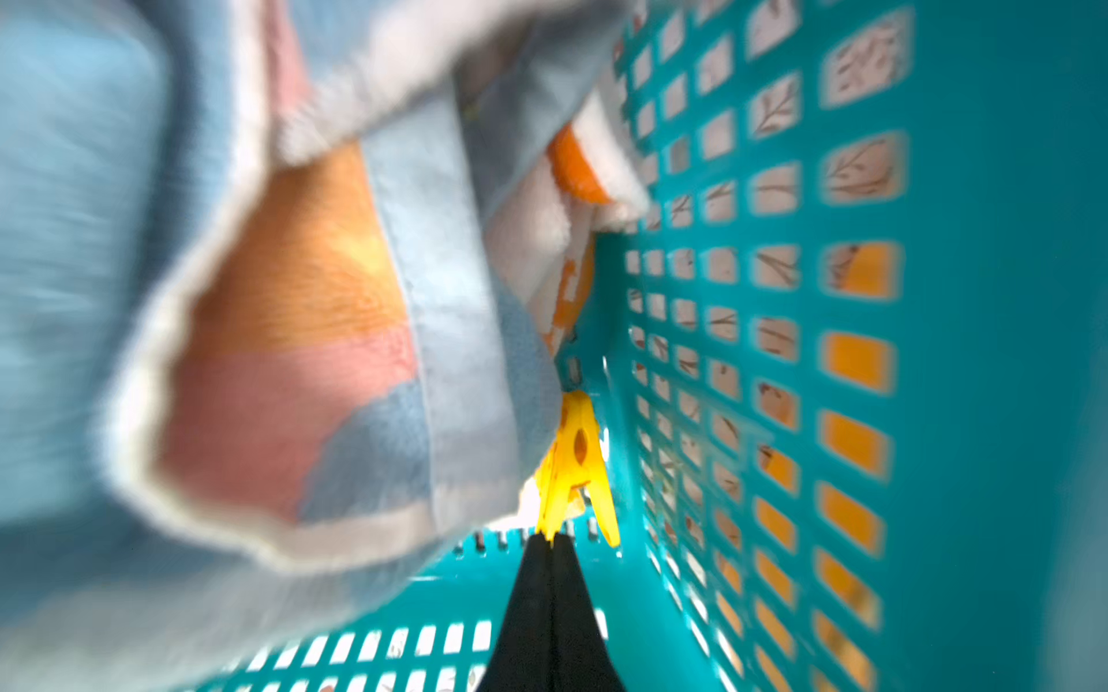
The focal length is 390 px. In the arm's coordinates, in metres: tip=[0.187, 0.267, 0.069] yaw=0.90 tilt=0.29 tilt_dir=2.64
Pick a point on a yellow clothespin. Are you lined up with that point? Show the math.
Yellow clothespin: at (571, 469)
Where the gripper would land: (556, 489)
Offset right in the image ~ 0.004 m
Offset up in the image ~ 0.006 m
Image right, in the arm's axes = (cos(yaw), sin(yaw)) = (cos(0.90), sin(0.90)) = (0.622, 0.783)
Image up, in the arm's axes = (-sin(yaw), cos(yaw)) = (-0.783, 0.622)
Move = offset right * image right + offset up * image up = 0.004 * (0.622, 0.783) + 0.006 * (-0.783, 0.622) = (-0.002, 0.007) m
Goal = tip + move = (0.187, 0.267) + (-0.002, 0.007) = (0.185, 0.274) m
Distance to move = sqrt((-0.002)**2 + 0.007**2) = 0.007 m
Lined up (within 0.02 m)? 0.007 < 0.02, so yes
